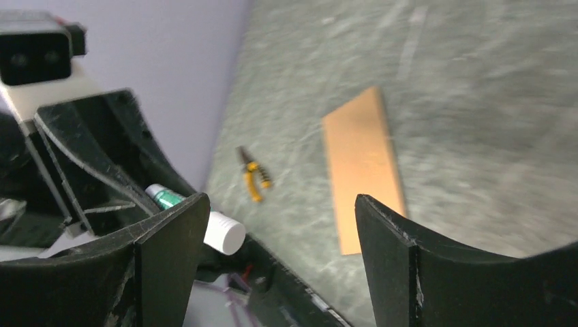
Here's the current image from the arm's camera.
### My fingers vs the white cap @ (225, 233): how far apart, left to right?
Left: 0.033 metres

